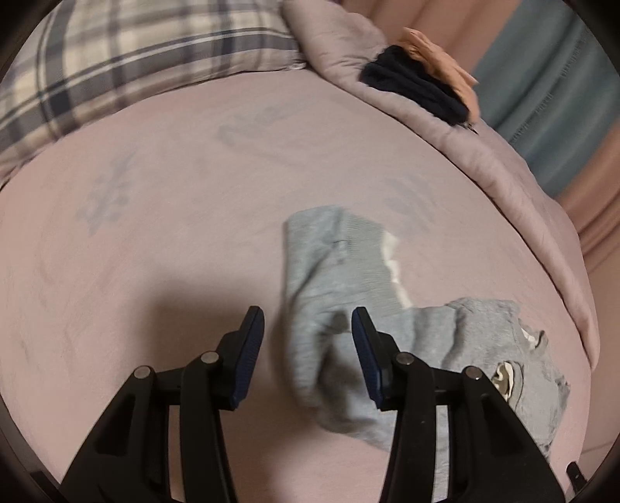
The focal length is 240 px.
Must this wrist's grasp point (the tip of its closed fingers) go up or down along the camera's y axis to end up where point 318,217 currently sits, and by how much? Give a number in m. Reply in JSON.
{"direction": "up", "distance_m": 0.065}

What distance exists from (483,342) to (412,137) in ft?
1.381

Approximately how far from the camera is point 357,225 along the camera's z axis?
0.663 ft

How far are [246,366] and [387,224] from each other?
0.697 feet

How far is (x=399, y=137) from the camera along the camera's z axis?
0.408 metres

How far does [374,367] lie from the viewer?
0.252ft

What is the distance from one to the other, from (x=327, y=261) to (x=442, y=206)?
251mm

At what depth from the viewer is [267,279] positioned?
168 millimetres

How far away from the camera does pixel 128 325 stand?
11.4 cm

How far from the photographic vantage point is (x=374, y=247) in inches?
7.98

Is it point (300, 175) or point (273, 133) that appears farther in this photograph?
point (273, 133)

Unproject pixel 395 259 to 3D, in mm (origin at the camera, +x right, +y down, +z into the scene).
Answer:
(83, 5, 223)

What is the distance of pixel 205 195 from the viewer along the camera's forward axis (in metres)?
0.186

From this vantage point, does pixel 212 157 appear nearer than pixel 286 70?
Yes

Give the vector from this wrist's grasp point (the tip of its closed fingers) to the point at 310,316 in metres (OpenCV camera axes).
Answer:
(0.001, 0.007, 0.024)

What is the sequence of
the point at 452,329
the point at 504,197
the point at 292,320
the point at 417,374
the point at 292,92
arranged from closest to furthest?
the point at 417,374 → the point at 292,320 → the point at 452,329 → the point at 292,92 → the point at 504,197

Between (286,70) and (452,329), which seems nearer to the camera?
(452,329)

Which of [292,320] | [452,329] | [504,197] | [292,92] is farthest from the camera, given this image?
[504,197]

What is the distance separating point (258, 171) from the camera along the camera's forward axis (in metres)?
0.224

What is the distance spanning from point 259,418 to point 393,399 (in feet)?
0.303

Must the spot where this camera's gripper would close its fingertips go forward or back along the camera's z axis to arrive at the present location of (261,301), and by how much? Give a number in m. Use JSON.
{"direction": "forward", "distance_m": 0.027}

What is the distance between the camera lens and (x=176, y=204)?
0.564ft

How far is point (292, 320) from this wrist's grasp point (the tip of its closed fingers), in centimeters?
2.4

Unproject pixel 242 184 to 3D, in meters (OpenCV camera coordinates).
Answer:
(-0.063, -0.064, 0.207)

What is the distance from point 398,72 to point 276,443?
0.625 metres

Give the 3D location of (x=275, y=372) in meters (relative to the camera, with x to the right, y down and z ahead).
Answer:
(-0.022, 0.075, 0.135)

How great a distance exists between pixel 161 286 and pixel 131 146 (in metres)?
0.174
